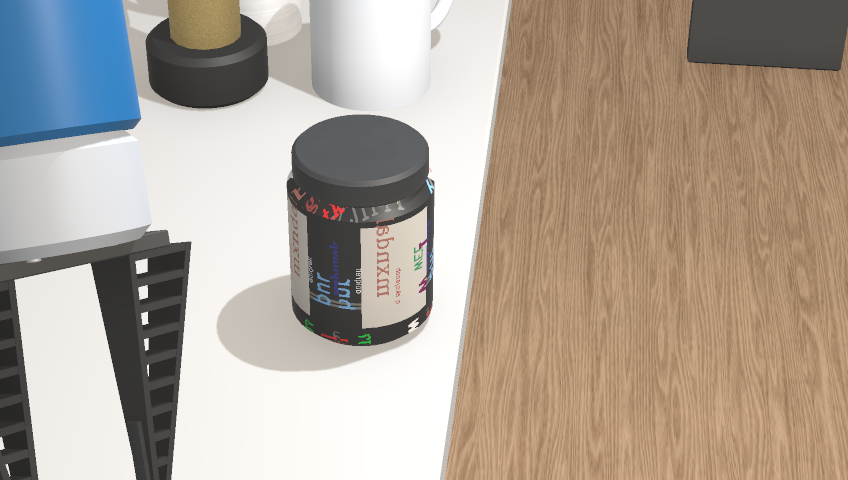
How far back from the lens is the jar at (361,229)?
A. 1.472m
B. 0.784m
C. 5.191m
D. 2.764m
=> B
How far back from the lens is the surface at (65,49)?
A. 0.984m
B. 0.525m
=> B
How far back from the lens is the surface at (349,51)?
A. 2.148m
B. 1.007m
=> B
How far back from the lens is the surface at (350,76)?
A. 2.234m
B. 1.016m
=> B
How far back from the lens is the surface at (213,36)?
A. 1.942m
B. 1.016m
C. 0.278m
D. 0.531m
=> B
How far back from the lens is the surface at (246,14)?
A. 1.670m
B. 1.083m
=> B
Depth reading at the surface at (403,244)?
A. 1.304m
B. 0.487m
C. 0.297m
D. 0.797m
=> D
How far off is the surface at (65,49) from the jar at (361,229)?
A. 0.196m
B. 0.278m
=> B
